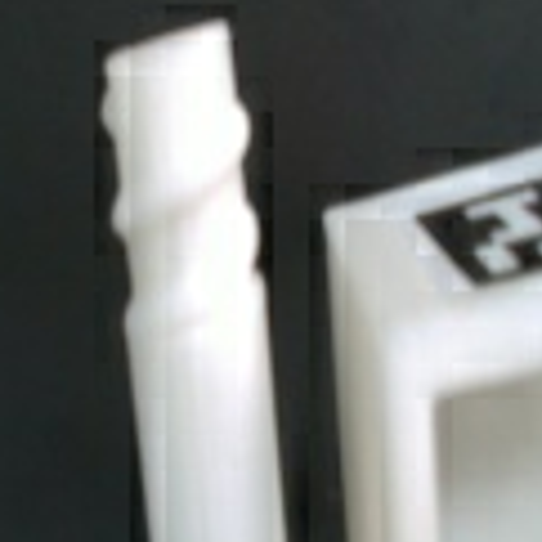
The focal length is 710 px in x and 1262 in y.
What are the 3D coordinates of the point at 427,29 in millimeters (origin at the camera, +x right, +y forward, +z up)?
(32, 151, 28)

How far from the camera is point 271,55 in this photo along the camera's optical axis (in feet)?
0.475

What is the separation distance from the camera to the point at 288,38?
0.145 metres

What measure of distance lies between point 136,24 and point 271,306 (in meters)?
0.043

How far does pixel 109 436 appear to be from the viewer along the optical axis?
146mm

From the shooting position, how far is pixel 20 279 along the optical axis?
0.139 metres

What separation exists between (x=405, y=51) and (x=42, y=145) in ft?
0.245

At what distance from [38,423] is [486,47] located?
10.3 centimetres

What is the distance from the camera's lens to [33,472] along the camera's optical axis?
14.3 cm

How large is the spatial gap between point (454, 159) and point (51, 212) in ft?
0.278

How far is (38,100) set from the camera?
0.447 ft

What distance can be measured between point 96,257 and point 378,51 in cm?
6.3

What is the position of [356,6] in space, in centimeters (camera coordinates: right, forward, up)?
(1.7, 14.7, 3.0)

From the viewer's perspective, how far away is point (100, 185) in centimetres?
14.1

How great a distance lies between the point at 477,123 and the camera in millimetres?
156

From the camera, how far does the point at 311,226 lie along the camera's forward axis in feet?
0.493

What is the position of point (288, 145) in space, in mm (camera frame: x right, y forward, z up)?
(4, 147, 15)

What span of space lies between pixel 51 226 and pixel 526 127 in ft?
0.331
